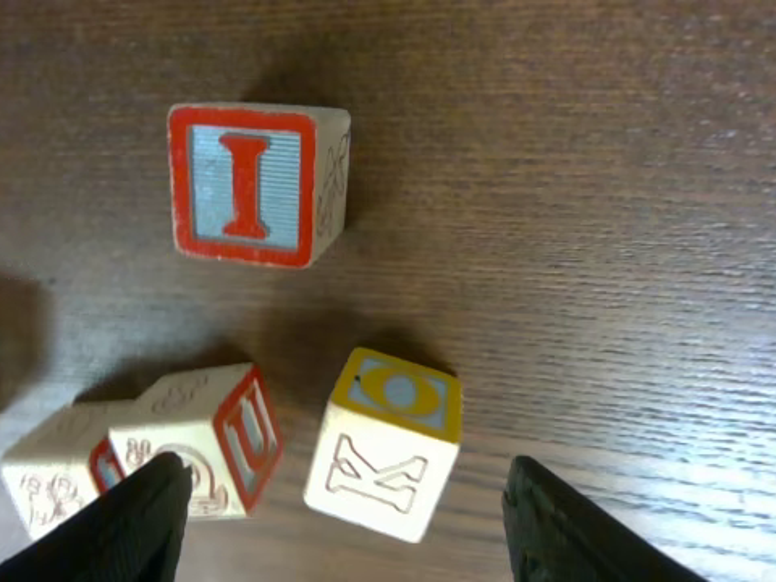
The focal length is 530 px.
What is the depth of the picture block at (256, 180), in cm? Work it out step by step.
Real size: about 3.1 cm
Edge pixels: (252, 262), (261, 103)
Apparent size = sqrt((261 - 252)^2 + (262 - 103)^2) = 159 px
Distance from the camera = focal length * real size / apparent size = 530 * 3.1 / 159 = 10.3 cm
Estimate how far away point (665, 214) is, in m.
0.12
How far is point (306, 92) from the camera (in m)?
0.12
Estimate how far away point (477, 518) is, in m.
0.15
